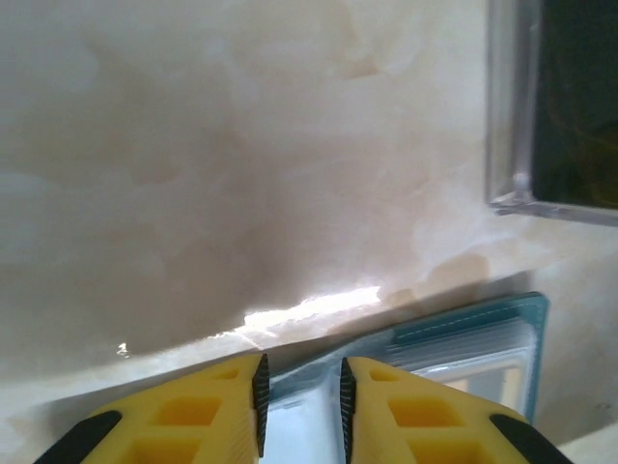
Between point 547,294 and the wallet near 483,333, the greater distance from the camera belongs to point 547,294.
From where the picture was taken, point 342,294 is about 11.3 cm away.
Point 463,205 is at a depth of 11.7 cm.
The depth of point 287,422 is 11.1 cm.
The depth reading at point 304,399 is 10.9 cm.
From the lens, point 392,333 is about 11.9 cm away.
